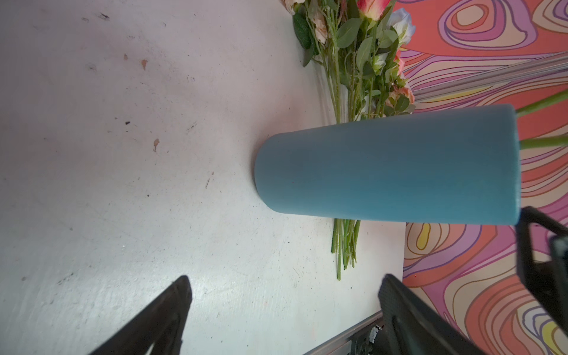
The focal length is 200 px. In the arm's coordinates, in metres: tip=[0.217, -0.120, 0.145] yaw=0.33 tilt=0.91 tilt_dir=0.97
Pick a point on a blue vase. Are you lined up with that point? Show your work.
Blue vase: pixel (387, 166)
Where the gripper would land, going straight down: (183, 234)
Error right in the picture ≈ 0.081 m
Error up in the picture ≈ 0.057 m
Picture right, in the arm's axes = (cos(yaw), sin(yaw)) = (cos(0.33), sin(0.33)) = (0.946, 0.324)
Picture up, in the arm's axes = (-sin(yaw), cos(yaw)) = (-0.324, 0.946)
Move = error right × picture right + error up × picture up = 0.081 × (0.946, 0.324) + 0.057 × (-0.324, 0.946) = (0.058, 0.080) m
New position = tip + move = (0.217, -0.120) + (0.058, 0.080) = (0.275, -0.040) m
Distance to move = √(0.058² + 0.080²) = 0.099 m
Lined up (within 0.02 m)? 0.099 ≥ 0.02, so no
